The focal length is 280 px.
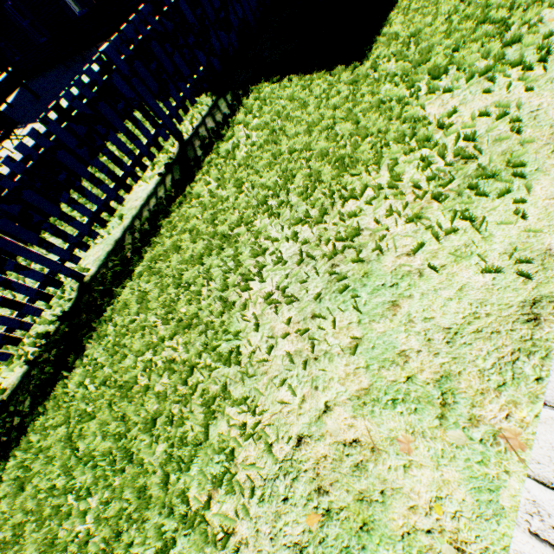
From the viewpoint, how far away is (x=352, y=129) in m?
2.82

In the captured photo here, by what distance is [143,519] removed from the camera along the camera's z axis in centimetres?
196

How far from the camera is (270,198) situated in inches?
118

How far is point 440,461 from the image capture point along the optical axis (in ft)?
4.86

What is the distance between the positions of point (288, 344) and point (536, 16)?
368 cm

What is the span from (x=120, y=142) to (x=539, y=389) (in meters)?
4.94

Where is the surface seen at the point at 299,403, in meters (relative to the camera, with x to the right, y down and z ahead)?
(0.15, 0.86, 1.87)

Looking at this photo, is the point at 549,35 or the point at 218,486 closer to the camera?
the point at 218,486

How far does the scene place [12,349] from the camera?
3840 mm

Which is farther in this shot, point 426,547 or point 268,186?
point 268,186

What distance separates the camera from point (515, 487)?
4.36ft

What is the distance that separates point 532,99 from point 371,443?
9.36ft

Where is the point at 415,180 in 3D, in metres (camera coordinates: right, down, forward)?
(1.13, -0.79, 2.28)

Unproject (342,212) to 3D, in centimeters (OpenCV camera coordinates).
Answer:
(57, -56, 240)

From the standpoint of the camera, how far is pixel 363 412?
68.3 inches

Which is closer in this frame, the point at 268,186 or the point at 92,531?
the point at 92,531

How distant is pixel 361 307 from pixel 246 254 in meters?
1.20

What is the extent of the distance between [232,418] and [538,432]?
177 cm

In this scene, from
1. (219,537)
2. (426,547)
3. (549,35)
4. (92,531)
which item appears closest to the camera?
(426,547)

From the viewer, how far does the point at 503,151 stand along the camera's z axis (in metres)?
2.10

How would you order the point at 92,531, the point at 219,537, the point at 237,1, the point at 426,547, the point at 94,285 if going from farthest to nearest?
the point at 237,1 > the point at 94,285 > the point at 92,531 > the point at 219,537 > the point at 426,547

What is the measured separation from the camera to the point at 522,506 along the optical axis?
125 centimetres

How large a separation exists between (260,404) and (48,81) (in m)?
19.5
